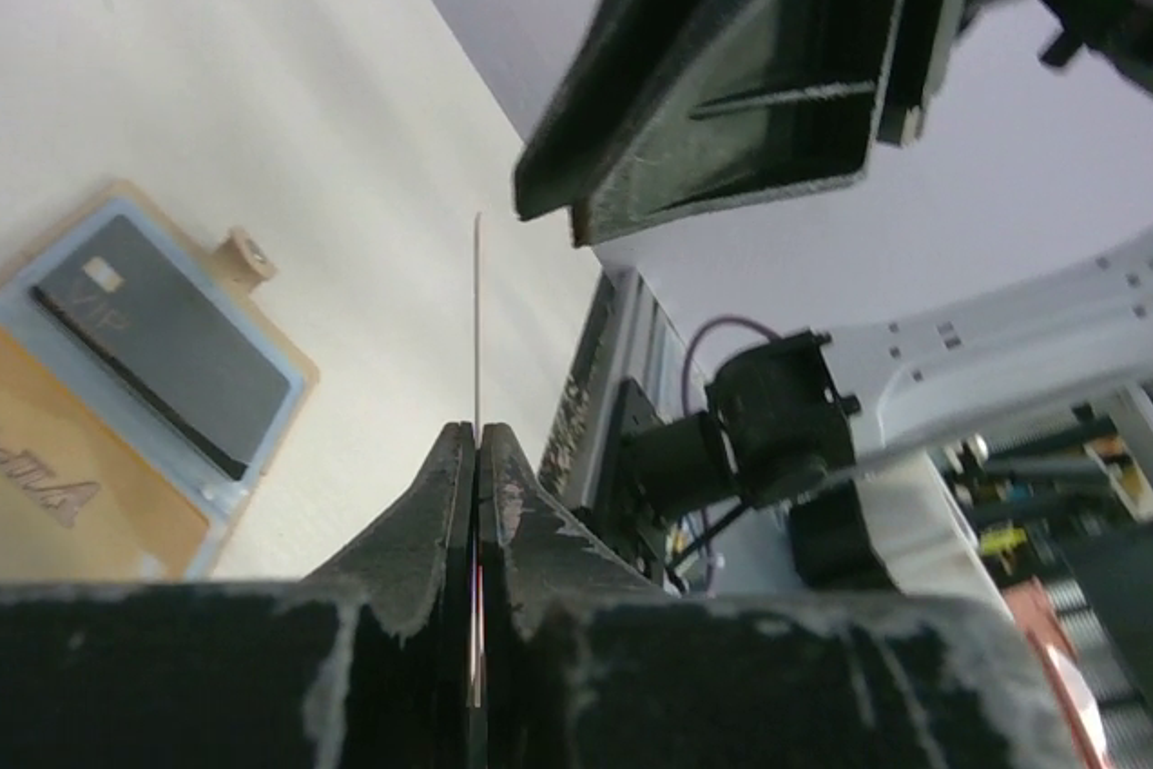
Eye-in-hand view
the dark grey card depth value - 10 inches
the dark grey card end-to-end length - 3 inches
